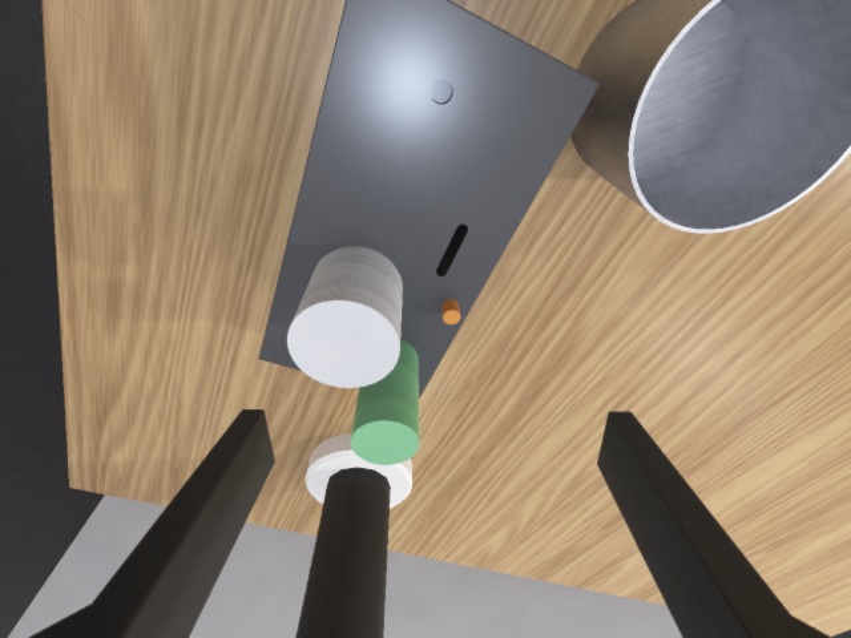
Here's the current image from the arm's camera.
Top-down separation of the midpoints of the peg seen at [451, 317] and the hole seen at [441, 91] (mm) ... 88
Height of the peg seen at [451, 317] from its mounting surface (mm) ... 9
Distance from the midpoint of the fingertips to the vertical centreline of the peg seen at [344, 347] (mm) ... 35
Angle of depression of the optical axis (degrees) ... 55
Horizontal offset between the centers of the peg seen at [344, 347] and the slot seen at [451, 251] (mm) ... 45
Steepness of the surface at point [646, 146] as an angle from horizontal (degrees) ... 0
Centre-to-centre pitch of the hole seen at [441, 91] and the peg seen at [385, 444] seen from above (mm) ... 122
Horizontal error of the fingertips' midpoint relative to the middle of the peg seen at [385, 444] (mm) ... 62
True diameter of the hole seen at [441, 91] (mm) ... 8
